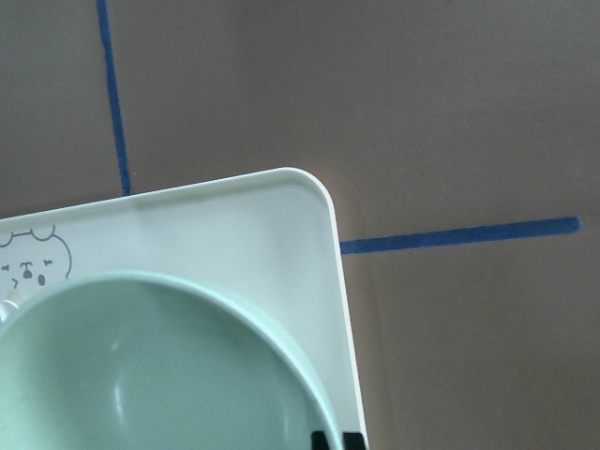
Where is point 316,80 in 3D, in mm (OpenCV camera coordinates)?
(11, -101, 306)

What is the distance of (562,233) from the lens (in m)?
0.26

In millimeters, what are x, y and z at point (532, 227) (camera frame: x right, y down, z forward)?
(141, 2, 265)

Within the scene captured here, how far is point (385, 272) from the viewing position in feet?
0.97

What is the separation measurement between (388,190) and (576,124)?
116 mm

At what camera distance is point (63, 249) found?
388 millimetres

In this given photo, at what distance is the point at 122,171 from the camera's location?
36.5 cm

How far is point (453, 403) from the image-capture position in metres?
0.28

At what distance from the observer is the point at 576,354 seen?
26.0 cm

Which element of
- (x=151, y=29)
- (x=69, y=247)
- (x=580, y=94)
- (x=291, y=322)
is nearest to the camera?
(x=580, y=94)

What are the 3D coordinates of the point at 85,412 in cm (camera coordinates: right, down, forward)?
(-9.4, 8.3, 18.9)

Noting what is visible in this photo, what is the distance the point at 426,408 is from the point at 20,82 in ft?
1.45

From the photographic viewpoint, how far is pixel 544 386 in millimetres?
266

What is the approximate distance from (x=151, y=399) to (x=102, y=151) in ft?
0.82

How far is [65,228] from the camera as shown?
387mm

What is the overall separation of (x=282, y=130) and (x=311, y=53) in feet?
0.19

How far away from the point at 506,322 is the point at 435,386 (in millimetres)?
63

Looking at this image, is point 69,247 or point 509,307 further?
point 69,247

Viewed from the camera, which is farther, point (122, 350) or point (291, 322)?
point (291, 322)

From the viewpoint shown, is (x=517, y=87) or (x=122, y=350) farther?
(x=517, y=87)

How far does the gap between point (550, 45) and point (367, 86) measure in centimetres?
11.1

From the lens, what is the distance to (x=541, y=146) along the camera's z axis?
0.858 ft

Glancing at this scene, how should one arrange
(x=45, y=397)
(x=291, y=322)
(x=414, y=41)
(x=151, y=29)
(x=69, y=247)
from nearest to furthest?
(x=45, y=397) → (x=414, y=41) → (x=291, y=322) → (x=151, y=29) → (x=69, y=247)
